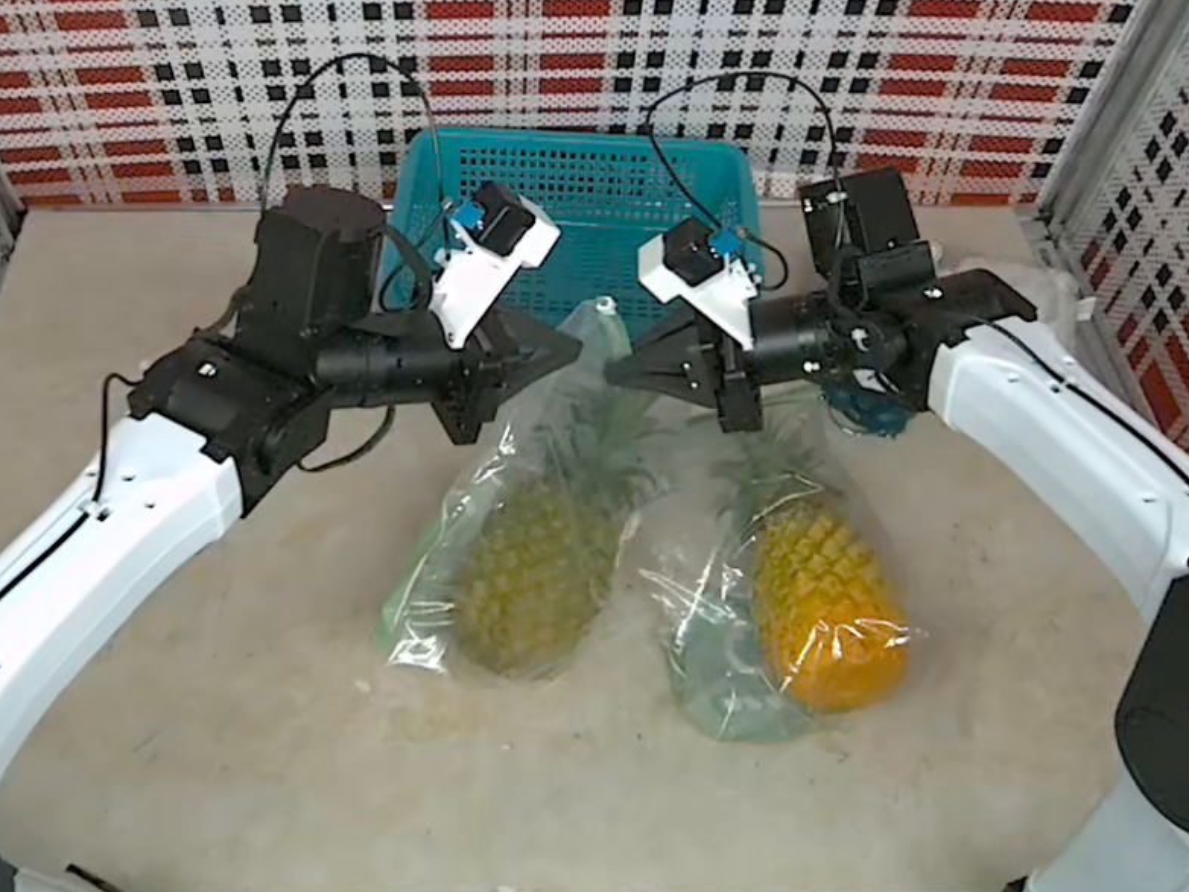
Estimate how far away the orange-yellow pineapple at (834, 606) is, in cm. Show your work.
Edges: (799, 502), (868, 709)
Physical span ≈ 16.2 cm
Span in pixels = sqrt((868 - 799)^2 + (709 - 502)^2) = 218 px
Focal length ≈ 1110 px
Distance = focal length * physical span / span in pixels = 1110 * 16.2 / 218 = 82.5 cm
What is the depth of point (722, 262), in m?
0.690
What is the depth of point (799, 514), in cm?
90.2
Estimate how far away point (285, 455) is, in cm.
56.6
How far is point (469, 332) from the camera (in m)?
0.648
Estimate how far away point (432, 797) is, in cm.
84.6
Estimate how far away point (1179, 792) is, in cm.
49.0
